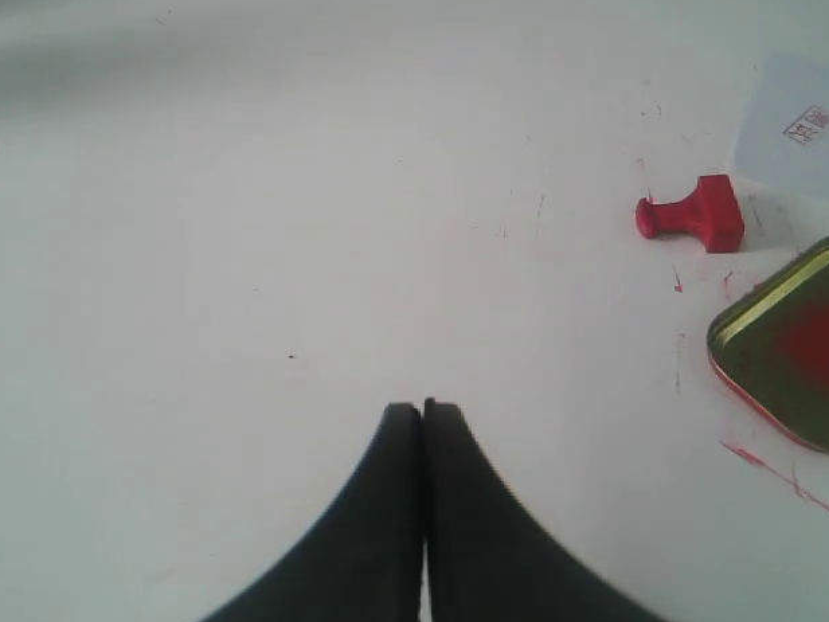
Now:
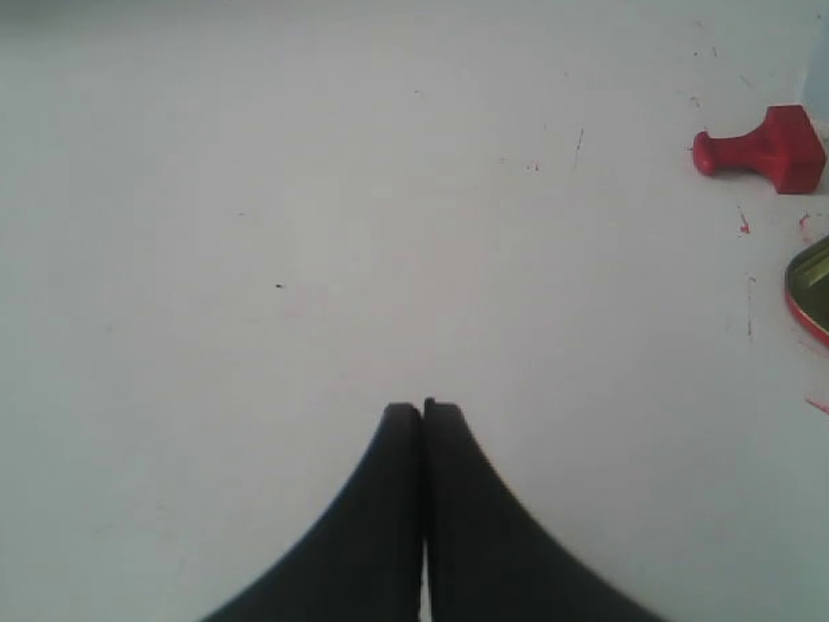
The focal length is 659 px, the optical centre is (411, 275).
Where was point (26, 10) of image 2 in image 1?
[39, 87]
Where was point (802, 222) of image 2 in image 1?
[727, 279]
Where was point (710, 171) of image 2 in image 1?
[649, 234]
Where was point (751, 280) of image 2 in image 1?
[681, 336]
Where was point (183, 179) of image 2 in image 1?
[200, 258]
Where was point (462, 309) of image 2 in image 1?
[443, 373]
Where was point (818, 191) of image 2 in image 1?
[742, 249]
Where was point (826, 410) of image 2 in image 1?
[736, 451]
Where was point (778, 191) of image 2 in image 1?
[707, 251]
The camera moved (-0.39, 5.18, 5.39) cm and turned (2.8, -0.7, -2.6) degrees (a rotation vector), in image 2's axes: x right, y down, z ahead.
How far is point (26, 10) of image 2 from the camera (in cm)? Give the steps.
Match in image 1: (39, 87)
Lens distortion: small
Without the rotation = (39, 87) rotated by (-2.8, 0.7, 2.6) degrees = (62, 106)
Shift in y = 106 − 10 = 96 px
Pixels from centre = 106 − 275 = -169 px
Depth = (focal length × move down − pixels from centre × move ahead) ÷ shift = (659 × 5.18 − (-169) × 5.39) ÷ 96 = (3413.62 − (-910.91)) ÷ 96 = 4324.53 ÷ 96 = 45.0 cm
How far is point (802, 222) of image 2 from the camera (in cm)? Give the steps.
Match in image 1: (727, 279)
Lens distortion: small
Without the rotation = (727, 279) rotated by (-2.8, 0.7, 2.6) degrees = (736, 326)
Shift in y = 326 − 222 = 104 px
Pixels from centre = 326 − 275 = 51 px
Depth = (focal length × move down − pixels from centre × move ahead) ÷ shift = (659 × 5.18 − 51 × 5.39) ÷ 104 = (3413.62 − 274.89) ÷ 104 = 3138.73 ÷ 104 = 30.2 cm
